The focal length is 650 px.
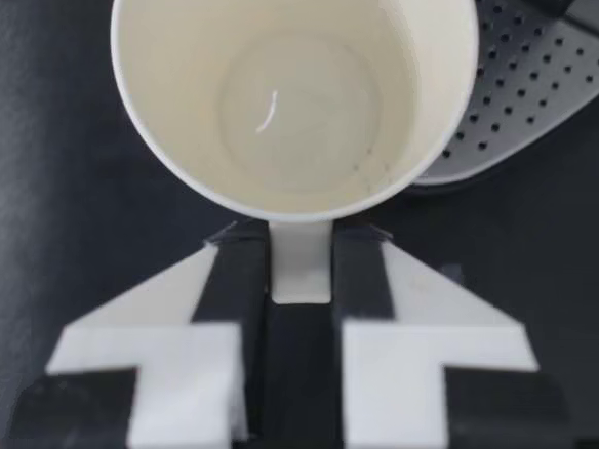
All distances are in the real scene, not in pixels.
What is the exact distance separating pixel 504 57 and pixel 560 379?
0.137 meters

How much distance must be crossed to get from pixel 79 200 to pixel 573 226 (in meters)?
0.219

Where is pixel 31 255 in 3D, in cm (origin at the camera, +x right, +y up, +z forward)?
(-12.0, -1.4, 29.1)

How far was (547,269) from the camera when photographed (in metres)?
0.284

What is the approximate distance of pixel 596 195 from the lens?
0.287m

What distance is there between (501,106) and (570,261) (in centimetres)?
7.8

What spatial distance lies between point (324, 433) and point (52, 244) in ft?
0.479

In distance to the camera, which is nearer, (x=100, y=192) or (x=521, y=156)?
(x=521, y=156)

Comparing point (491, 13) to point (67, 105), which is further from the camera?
point (67, 105)

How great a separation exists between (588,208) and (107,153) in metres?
0.215

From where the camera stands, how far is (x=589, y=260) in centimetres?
28.4

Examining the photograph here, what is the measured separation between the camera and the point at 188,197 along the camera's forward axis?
11.51 inches

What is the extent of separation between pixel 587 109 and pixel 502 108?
0.035 metres

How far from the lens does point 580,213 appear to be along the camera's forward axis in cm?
28.7

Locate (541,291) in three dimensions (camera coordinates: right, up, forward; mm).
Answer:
(105, -29, 283)

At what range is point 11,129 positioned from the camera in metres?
0.298

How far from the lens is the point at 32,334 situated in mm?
287

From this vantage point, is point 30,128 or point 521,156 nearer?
point 521,156

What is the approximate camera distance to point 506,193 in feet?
0.947

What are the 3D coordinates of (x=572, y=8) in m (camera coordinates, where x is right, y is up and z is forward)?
(0.106, 0.084, 0.255)

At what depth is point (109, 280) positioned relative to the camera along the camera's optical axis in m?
0.289
